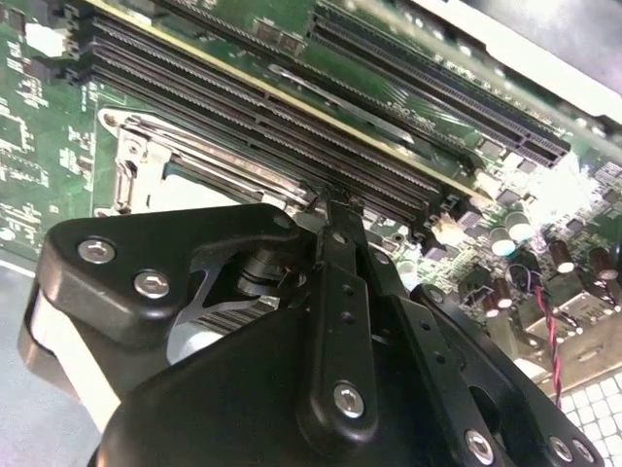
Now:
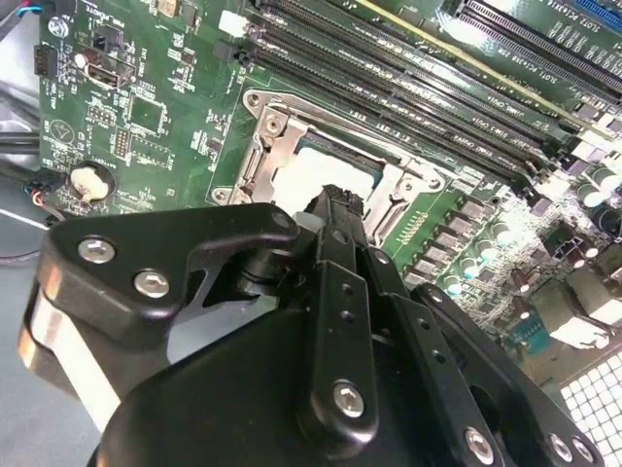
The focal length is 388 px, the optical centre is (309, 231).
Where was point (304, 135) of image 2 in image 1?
[169, 161]
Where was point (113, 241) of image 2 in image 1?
on the gripper
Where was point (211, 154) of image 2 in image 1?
[83, 173]
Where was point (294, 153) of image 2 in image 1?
[163, 179]
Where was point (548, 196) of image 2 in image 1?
[444, 242]
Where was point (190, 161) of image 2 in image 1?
[65, 180]
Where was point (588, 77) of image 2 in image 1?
[479, 116]
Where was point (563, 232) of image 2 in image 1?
[478, 275]
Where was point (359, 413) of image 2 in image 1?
on the gripper
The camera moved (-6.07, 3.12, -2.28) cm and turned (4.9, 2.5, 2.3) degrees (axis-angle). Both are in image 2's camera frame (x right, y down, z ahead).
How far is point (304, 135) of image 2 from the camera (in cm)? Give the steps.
In image 1: (169, 161)
Lens distortion: small
Without the rotation = (169, 161) rotated by (-4.9, -2.5, -2.3) degrees = (149, 200)
Shift in x = 149 − 304 = -155 px
Pixels from centre = 149 − 309 = -160 px
Depth = (focal length × move right − pixels from centre × move ahead) / shift = (388 × (-6.07) − (-160) × (-2.28)) / (-155) = (-2355.16 − 364.8) / (-155) = -2719.96 / (-155) = 17.5 cm
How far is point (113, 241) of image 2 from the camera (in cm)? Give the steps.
In image 1: it moves with the camera, so can't triangulate
Depth by eye ≈ 7.4 cm
